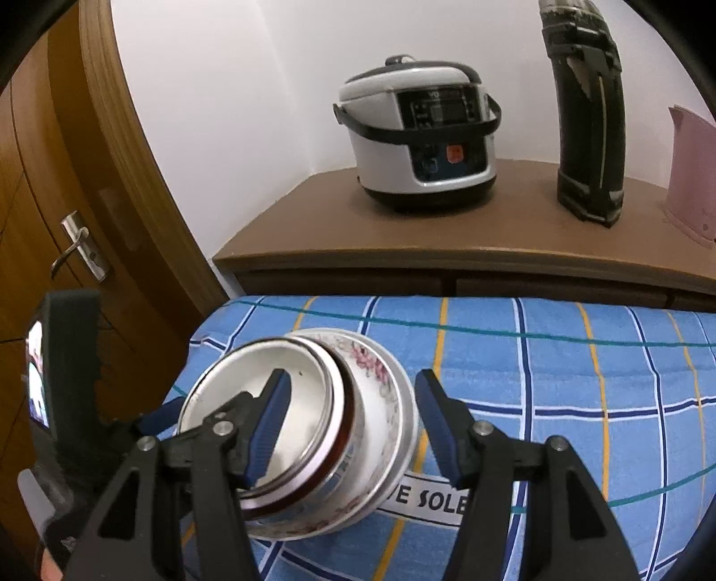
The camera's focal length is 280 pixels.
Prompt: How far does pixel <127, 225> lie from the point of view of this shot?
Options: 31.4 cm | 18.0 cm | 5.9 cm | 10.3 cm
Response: 31.4 cm

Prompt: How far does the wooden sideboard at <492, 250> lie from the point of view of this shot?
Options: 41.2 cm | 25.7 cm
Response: 25.7 cm

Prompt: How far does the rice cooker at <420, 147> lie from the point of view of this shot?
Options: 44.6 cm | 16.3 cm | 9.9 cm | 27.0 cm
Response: 27.0 cm

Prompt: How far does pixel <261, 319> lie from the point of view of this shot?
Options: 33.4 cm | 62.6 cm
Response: 33.4 cm

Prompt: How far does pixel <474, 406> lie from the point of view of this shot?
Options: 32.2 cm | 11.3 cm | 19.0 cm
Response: 19.0 cm

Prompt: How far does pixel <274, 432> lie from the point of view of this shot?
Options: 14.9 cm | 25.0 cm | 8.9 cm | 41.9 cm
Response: 8.9 cm

